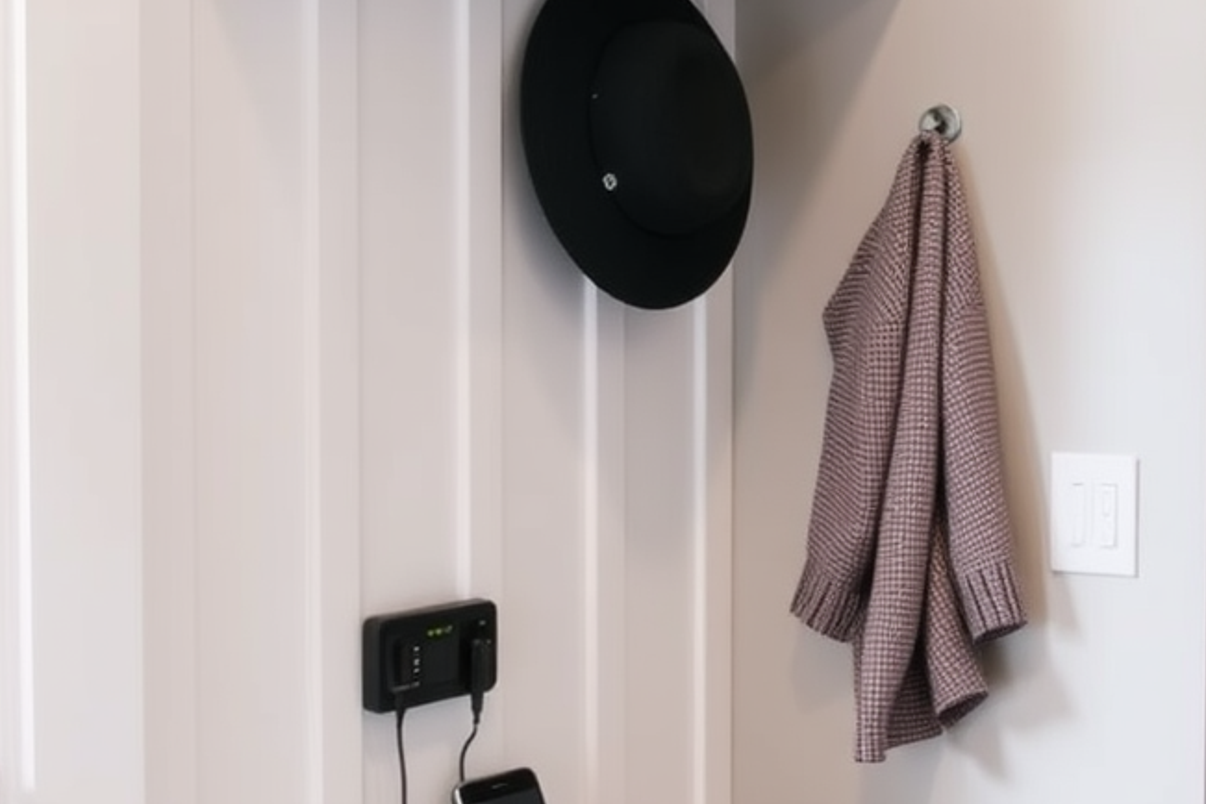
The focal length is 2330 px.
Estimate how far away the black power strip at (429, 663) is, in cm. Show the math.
Opposite edges: (361, 656), (497, 656)
Physical size ≈ 15.0 cm
Size in pixels = 497 - 361 = 136 px
Depth = focal length · physical size / size in pixels = 2330 · 15.0 / 136 = 257.0 cm
